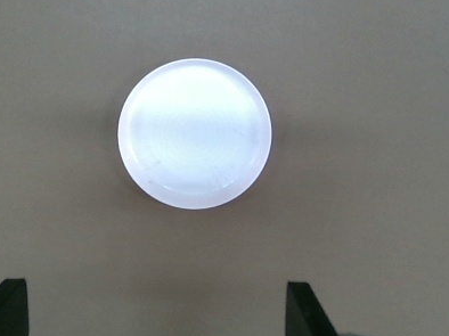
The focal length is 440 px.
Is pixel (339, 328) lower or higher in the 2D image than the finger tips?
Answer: lower
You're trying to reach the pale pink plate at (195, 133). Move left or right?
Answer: right
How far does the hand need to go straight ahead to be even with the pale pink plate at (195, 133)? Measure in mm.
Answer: 381 millimetres
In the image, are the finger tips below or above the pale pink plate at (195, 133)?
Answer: below
